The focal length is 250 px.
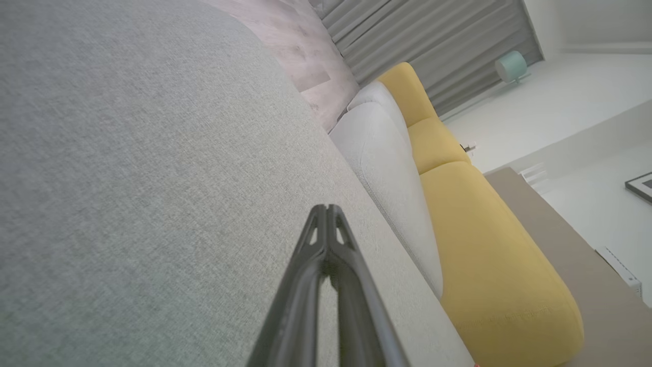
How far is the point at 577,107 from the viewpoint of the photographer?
5.732 feet

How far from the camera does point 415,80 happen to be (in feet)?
8.451

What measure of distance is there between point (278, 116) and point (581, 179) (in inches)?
85.32

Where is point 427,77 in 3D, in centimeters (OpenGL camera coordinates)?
(135.7, 156.1, -326.0)

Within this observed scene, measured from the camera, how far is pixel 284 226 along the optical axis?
21.0cm

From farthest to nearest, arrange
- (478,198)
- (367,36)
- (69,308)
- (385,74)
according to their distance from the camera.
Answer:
(367,36)
(385,74)
(478,198)
(69,308)

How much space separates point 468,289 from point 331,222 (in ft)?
2.987

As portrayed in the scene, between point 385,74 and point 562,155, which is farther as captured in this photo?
point 385,74

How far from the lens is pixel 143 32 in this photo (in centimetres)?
18.6

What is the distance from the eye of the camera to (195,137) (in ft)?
0.583

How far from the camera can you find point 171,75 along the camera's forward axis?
188 millimetres

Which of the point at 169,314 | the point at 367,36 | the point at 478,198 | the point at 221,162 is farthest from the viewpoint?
the point at 367,36

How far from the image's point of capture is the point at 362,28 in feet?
10.322

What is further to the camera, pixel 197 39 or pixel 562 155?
pixel 562 155

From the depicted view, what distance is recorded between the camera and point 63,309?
93 mm

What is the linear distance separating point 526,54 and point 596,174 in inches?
88.06

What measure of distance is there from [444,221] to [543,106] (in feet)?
5.926

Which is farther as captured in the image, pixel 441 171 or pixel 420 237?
pixel 441 171

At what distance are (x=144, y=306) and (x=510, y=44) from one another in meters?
4.095

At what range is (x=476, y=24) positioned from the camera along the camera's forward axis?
2874 mm

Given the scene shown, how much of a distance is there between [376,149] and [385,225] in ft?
1.331

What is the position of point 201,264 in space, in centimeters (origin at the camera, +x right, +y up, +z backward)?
(-7.2, -4.1, -14.3)

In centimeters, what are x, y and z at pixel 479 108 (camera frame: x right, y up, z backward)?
(180.0, 100.7, -285.0)
